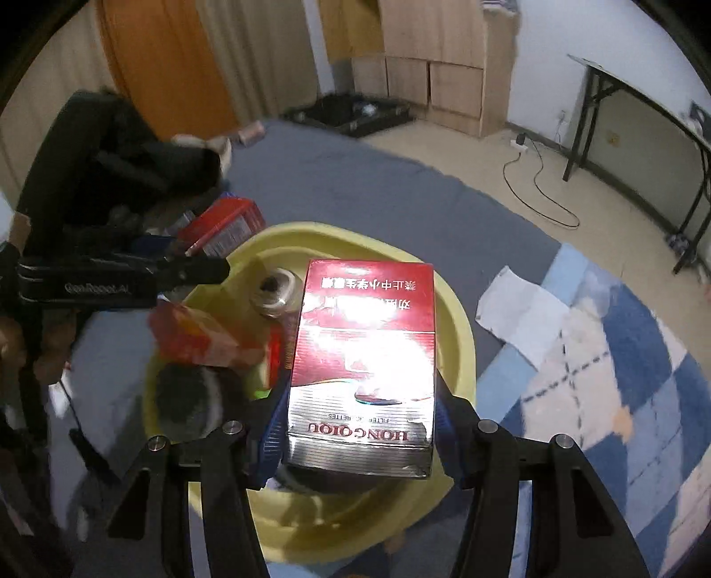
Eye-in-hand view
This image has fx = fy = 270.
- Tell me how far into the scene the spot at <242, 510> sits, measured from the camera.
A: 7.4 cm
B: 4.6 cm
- B
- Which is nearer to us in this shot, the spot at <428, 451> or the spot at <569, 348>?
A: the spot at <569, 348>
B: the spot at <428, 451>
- B
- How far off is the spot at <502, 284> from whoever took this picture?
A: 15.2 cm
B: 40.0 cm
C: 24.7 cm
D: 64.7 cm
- C
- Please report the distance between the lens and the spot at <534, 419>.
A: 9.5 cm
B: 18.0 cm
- B
